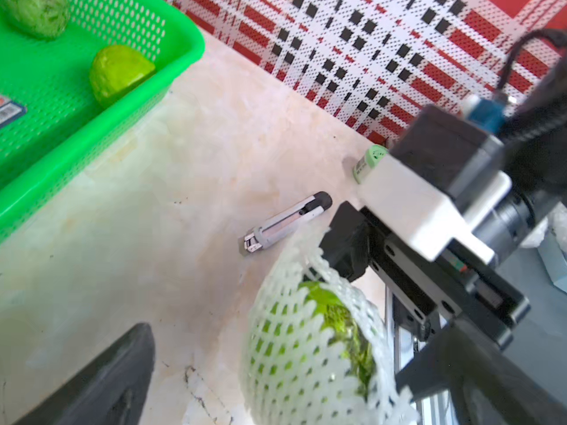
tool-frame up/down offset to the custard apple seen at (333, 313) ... 0.027 metres down.
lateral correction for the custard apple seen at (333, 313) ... 0.016 metres right.
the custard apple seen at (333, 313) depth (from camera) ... 0.135 metres.
